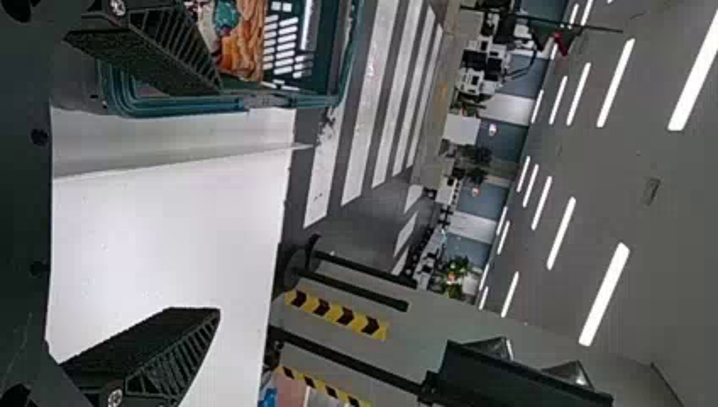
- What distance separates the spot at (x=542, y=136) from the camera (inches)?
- Approximately 421.6in.
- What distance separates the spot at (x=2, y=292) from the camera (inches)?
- Approximately 5.0in.
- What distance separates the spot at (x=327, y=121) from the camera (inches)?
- Approximately 104.7in.
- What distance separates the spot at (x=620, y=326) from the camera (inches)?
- Approximately 131.6in.
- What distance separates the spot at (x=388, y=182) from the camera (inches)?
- Approximately 199.3in.
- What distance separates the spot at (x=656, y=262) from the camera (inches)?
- Approximately 121.1in.
